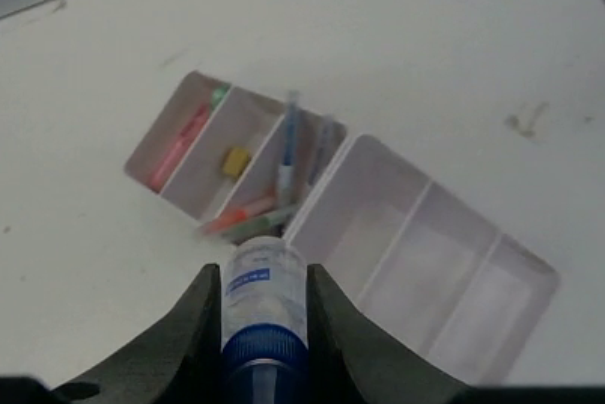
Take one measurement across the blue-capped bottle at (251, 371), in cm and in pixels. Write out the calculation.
Real span: about 1.7 cm
Opposite edges: (221, 371), (307, 371)
Span in pixels = 307 - 221 = 86 px
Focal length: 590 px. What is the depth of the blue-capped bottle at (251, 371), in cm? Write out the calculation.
Depth = focal length * real span / span in pixels = 590 * 1.7 / 86 = 11.7 cm
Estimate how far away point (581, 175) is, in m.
0.444
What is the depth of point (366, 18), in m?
0.505
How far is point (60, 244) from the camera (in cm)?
50.0
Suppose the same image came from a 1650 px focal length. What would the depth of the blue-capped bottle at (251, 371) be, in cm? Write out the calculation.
Depth = focal length * real span / span in pixels = 1650 * 1.7 / 86 = 32.6 cm
